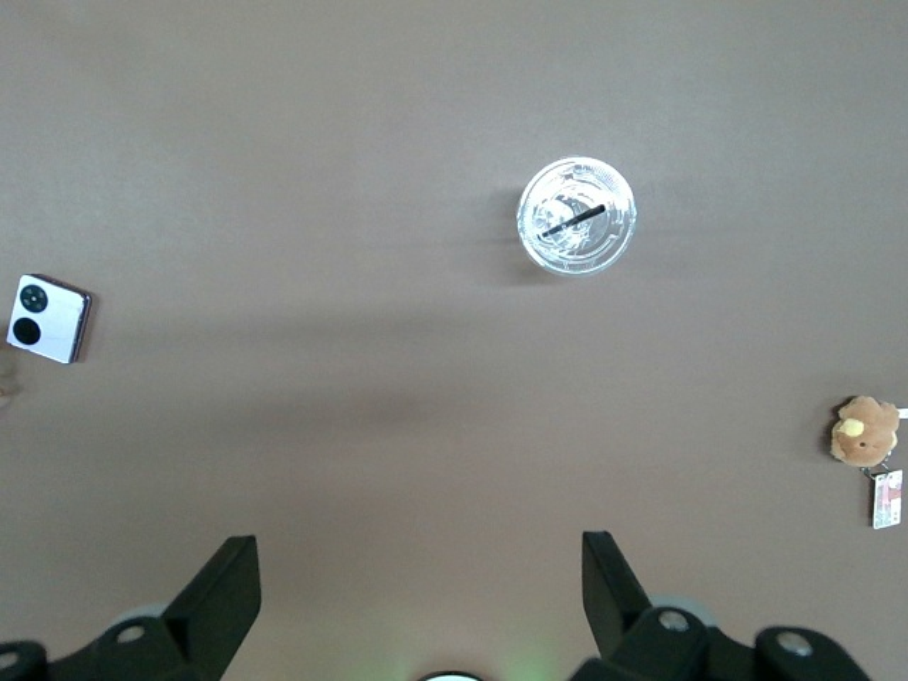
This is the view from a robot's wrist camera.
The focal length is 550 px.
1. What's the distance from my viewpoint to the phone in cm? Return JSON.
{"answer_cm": 61.5}
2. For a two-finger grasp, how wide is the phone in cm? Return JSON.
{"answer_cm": 7.9}
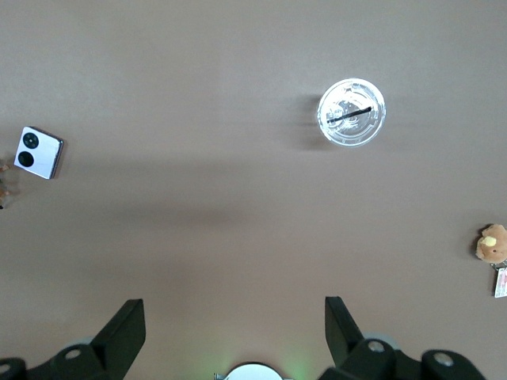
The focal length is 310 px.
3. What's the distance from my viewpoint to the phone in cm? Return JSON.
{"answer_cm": 59.8}
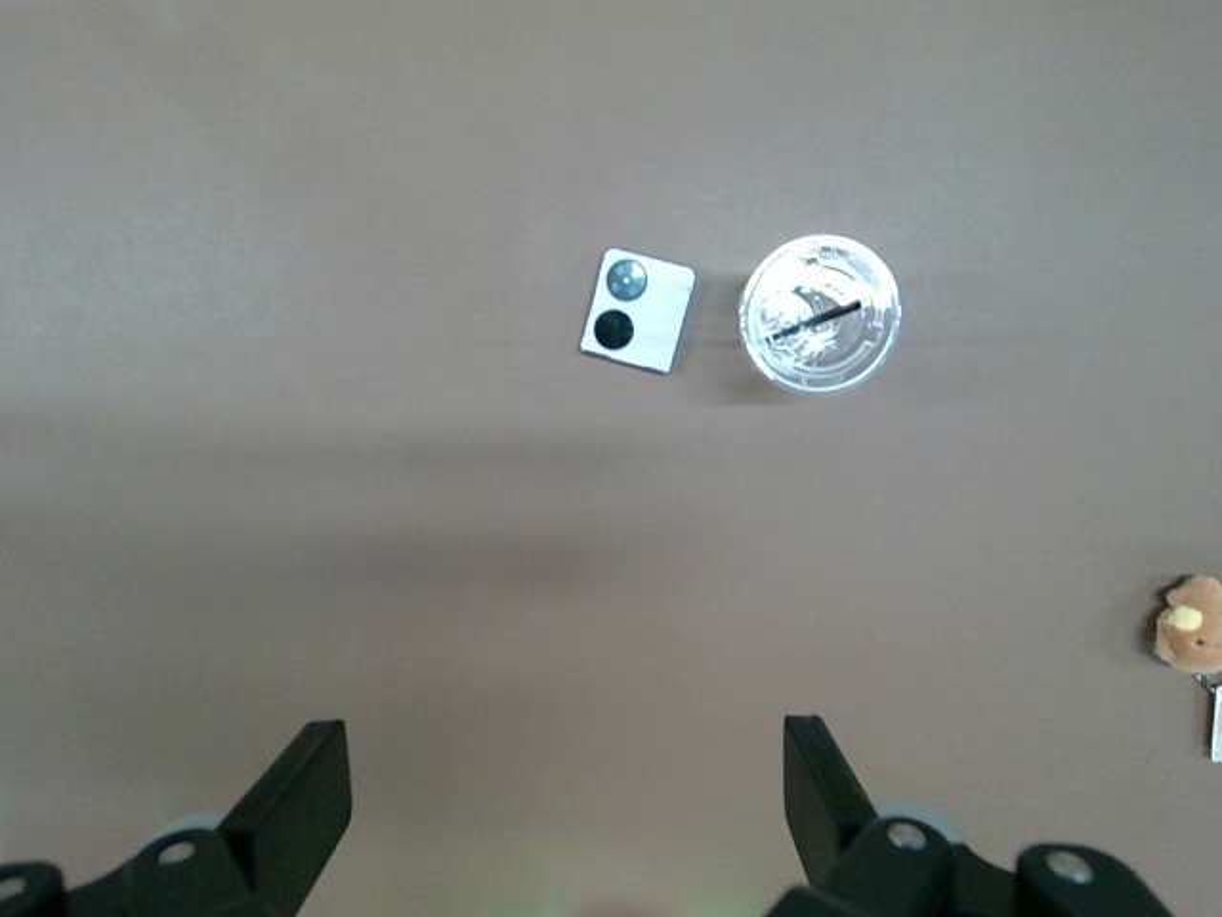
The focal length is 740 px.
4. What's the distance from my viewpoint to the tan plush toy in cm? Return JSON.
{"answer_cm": 58.2}
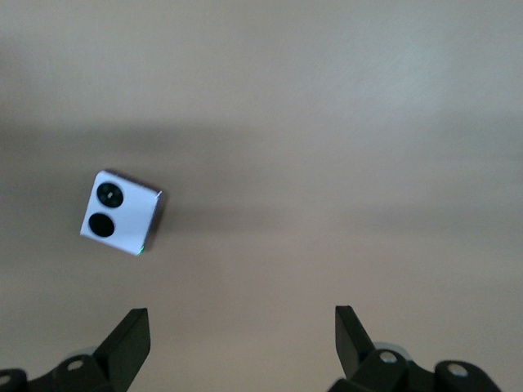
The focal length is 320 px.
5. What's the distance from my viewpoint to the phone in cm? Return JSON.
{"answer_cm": 36.2}
